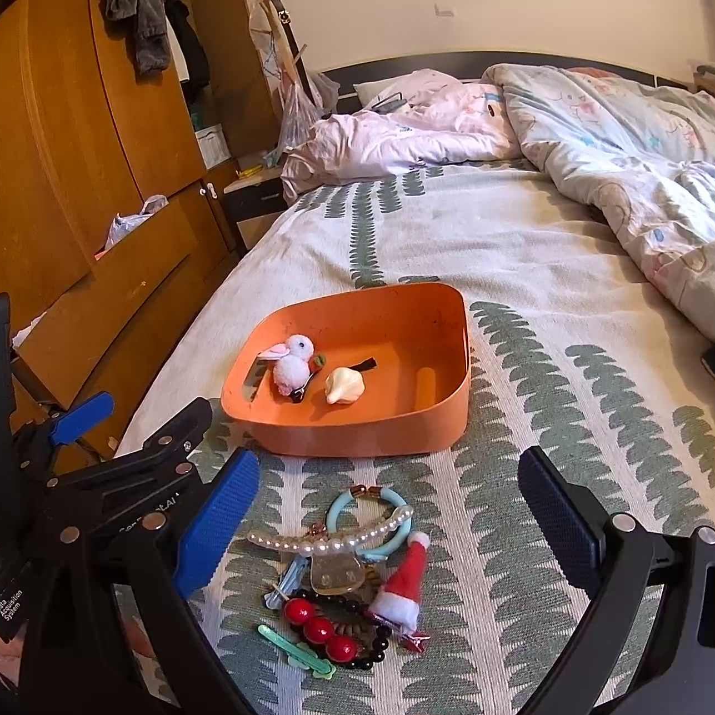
When the small Santa hat clip at (408,578) is moved to the white pompom bunny clip at (296,364), does it go right or left in the photo? Left
The cream shell clip at (344,384) narrower than 8 cm? Yes
To put the pearl clip at (331,541) at the cream shell clip at (344,384), which way in the frame must it move? Answer with up or down. Up
Toward the white pompom bunny clip at (296,364): does the small Santa hat clip at (408,578) go closer to the camera or farther from the camera? Farther
right or left: where does the orange bin at (449,400) have to go to get to the white pompom bunny clip at (296,364)? Left
Which way, closer to the camera or farther from it, must the cream shell clip at (344,384) be carried to arrive at the small Santa hat clip at (408,578)? Closer
Going by the photo, to move the pearl clip at (331,541) to where the orange bin at (449,400) is, would you go right or left? Right
